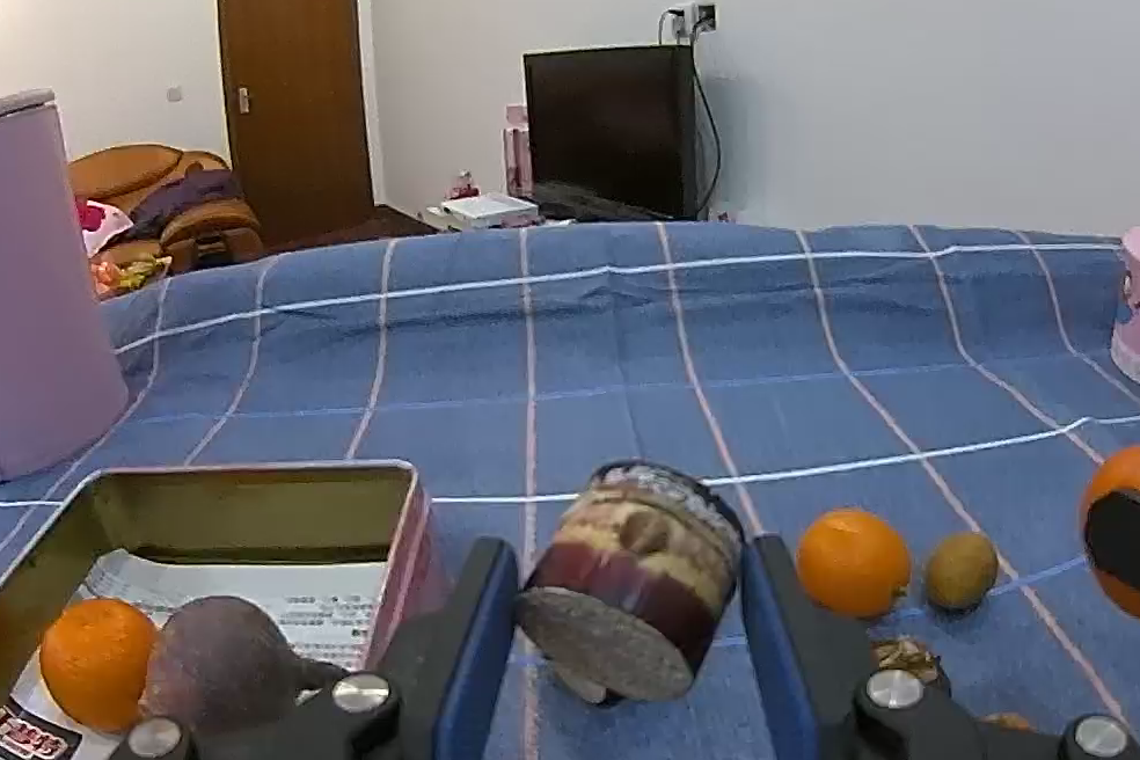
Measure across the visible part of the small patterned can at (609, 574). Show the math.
Real size ≈ 3.0 cm
Edge pixels: (549, 545), (716, 625)
Size in the image = √((716 - 549)² + (625 - 545)²) = 185 px
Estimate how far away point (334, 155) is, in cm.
394.2
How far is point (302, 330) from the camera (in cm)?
41.1
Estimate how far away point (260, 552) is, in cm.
24.6
